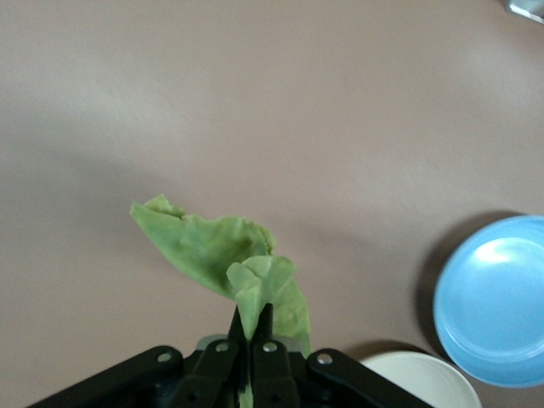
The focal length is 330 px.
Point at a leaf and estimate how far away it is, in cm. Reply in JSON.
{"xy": [223, 259], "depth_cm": 15.6}
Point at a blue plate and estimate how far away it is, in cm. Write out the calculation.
Location: (497, 299)
Edge pixels: (488, 226), (488, 383)
Size in pixels = 383 - 226 = 157 px
Actual size ≈ 18.4 cm
Distance from the camera = focal length · actual size / size in pixels = 330 · 18.4 / 157 = 38.7 cm
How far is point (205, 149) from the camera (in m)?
0.354
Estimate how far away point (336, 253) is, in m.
0.374
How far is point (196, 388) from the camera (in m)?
0.090
